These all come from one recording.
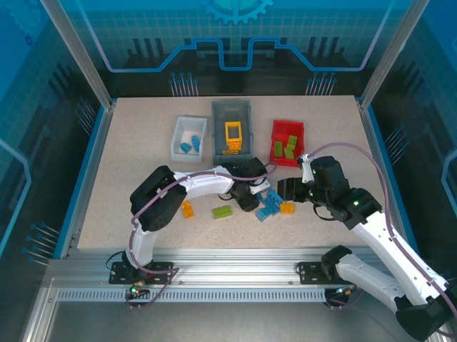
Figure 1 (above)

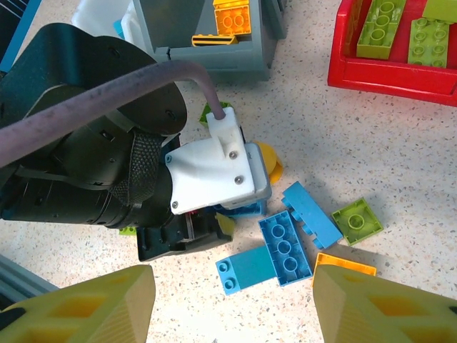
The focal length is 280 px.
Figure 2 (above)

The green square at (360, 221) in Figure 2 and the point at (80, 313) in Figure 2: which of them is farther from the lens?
The green square at (360, 221) in Figure 2.
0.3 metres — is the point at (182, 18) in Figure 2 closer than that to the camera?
No.
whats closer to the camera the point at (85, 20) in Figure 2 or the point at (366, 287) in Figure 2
The point at (366, 287) in Figure 2.
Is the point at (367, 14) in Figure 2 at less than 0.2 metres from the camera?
No.
